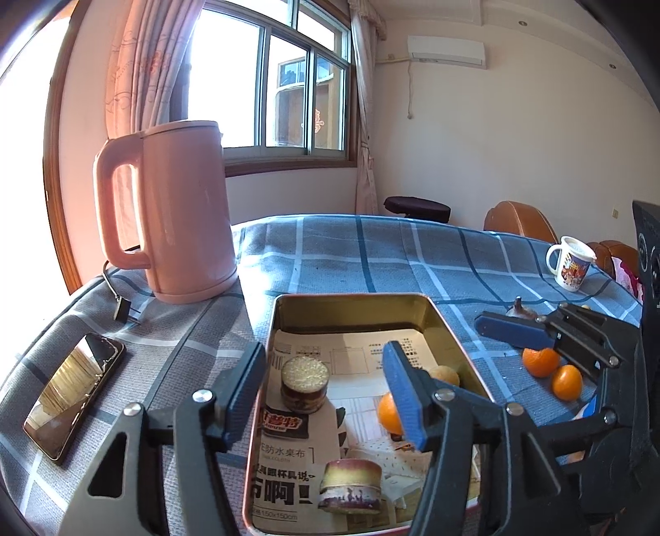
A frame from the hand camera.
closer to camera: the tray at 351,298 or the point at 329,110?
The tray at 351,298
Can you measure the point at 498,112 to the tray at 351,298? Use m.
2.664 m
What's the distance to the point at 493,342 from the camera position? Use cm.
23.4 cm
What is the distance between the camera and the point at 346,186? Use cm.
221.4 cm
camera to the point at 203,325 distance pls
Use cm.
24.7 cm
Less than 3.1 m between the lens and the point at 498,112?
Yes
